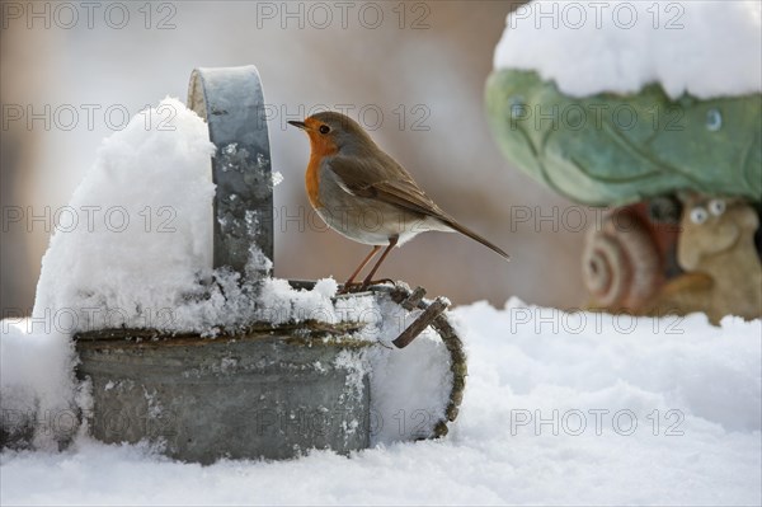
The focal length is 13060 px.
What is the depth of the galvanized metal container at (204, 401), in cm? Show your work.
Opposite edges: (92, 399), (369, 388)
Physical size ≈ 14.1 cm
Size in the image = √((369 − 92)² + (399 − 388)²) = 277 px
Depth = focal length × physical size / size in the image = 13060 × 14.1 / 277 = 664.8 cm
